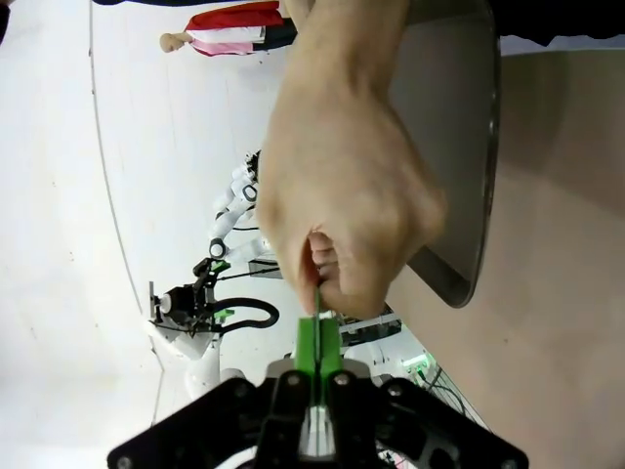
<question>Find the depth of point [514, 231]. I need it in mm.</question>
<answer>430 millimeters</answer>
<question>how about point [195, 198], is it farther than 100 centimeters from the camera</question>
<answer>Yes</answer>
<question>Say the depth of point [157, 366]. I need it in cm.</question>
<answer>386 centimeters</answer>
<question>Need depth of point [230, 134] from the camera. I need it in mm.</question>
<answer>3136 millimeters</answer>
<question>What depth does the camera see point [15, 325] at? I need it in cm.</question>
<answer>335 centimeters</answer>
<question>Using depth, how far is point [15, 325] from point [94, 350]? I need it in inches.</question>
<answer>51 inches</answer>
